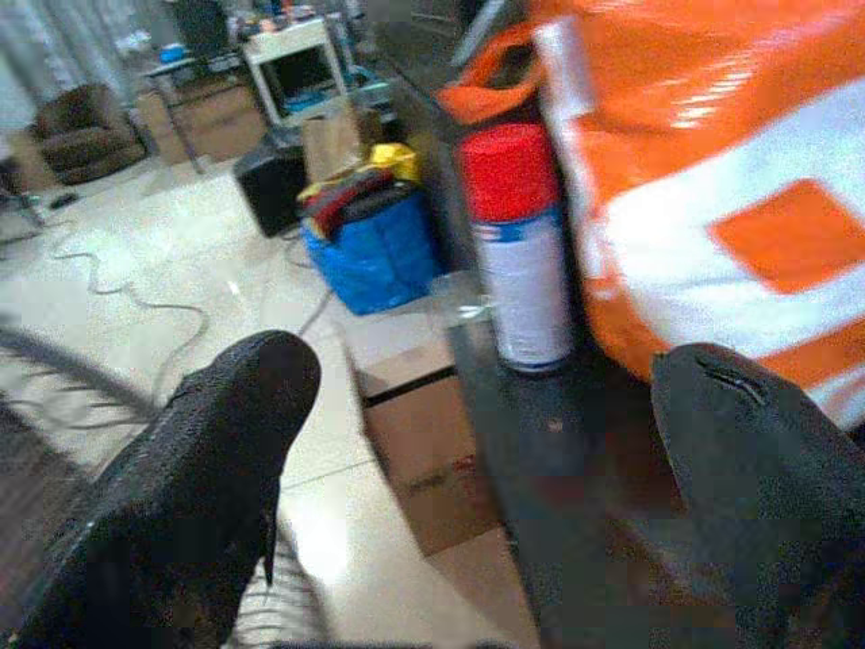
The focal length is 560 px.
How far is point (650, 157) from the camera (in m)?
0.275
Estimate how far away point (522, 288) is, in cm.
40.9
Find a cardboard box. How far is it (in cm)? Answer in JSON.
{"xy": [419, 429], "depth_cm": 88.9}
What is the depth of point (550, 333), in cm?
43.3
